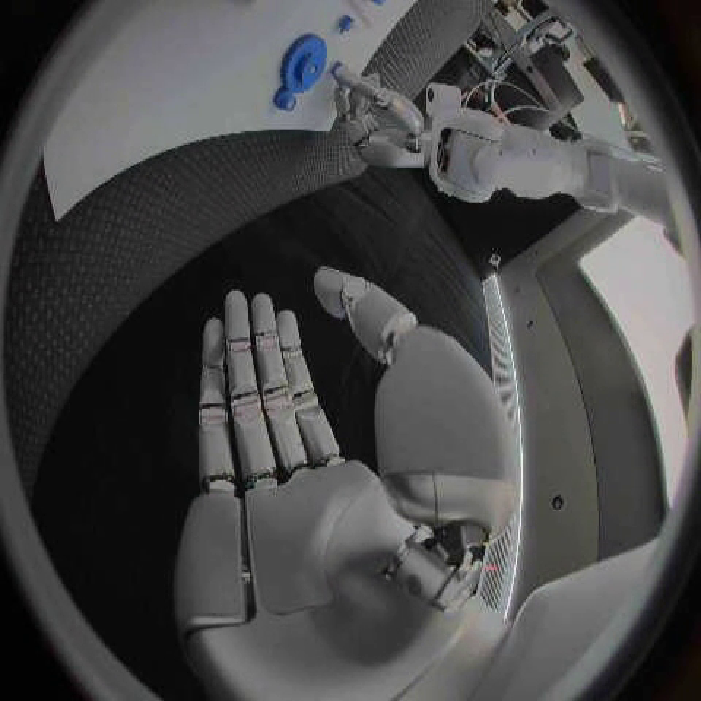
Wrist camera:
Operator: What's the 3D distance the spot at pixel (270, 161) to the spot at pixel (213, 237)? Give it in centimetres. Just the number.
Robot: 12.5
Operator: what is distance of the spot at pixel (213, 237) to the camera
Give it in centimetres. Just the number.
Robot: 24.0
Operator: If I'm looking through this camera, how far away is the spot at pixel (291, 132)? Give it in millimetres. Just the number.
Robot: 216
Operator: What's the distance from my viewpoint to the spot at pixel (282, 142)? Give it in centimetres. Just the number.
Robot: 22.0
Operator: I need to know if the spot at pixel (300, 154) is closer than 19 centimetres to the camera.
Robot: nope
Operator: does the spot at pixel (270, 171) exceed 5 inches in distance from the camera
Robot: yep
